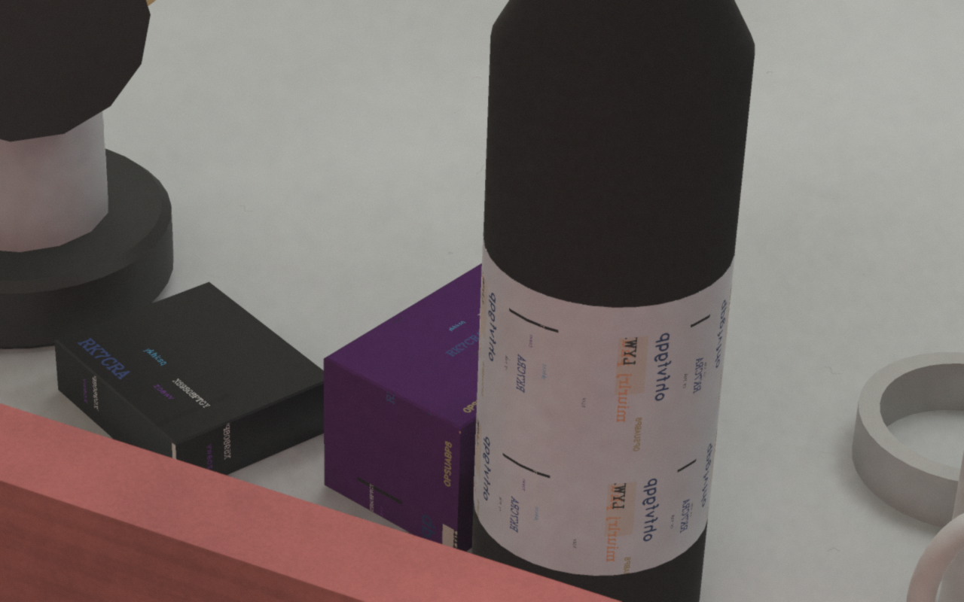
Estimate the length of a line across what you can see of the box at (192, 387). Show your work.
True span ≈ 8.8 cm
Edge pixels: (96, 424), (295, 348)
Span in pixels = √((295 - 96)² + (424 - 348)²) = 213 px
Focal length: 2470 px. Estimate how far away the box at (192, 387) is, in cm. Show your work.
Depth = focal length × true span / span in pixels = 2470 × 8.8 / 213 = 102.0 cm
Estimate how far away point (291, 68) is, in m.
1.294
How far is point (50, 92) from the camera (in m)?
1.014
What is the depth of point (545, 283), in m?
0.827
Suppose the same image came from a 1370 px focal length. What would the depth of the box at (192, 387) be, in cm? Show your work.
Depth = focal length × true span / span in pixels = 1370 × 8.8 / 213 = 56.6 cm
